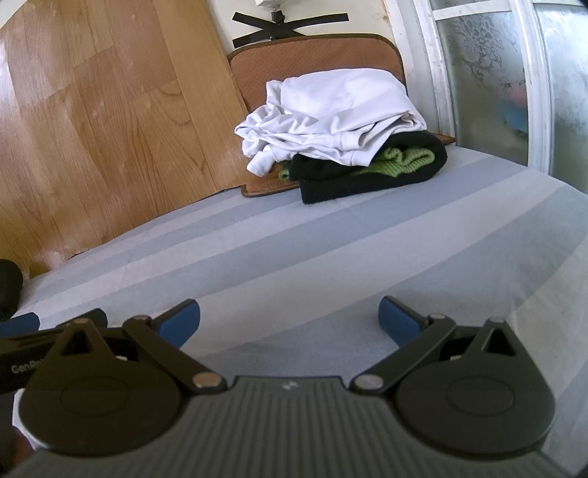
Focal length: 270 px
camera to the sheet located at <331, 239> distance pls
In m, please. Answer in a sentence.
=> The sheet located at <331, 239> sits 0.223 m from the camera.
Tell me the distance from the viewpoint to the crumpled white garment located at <331, 118>. In m, please. Answer in a sentence.
=> The crumpled white garment located at <331, 118> appears at a camera distance of 0.284 m.
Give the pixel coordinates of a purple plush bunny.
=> I don't see any purple plush bunny in this image.
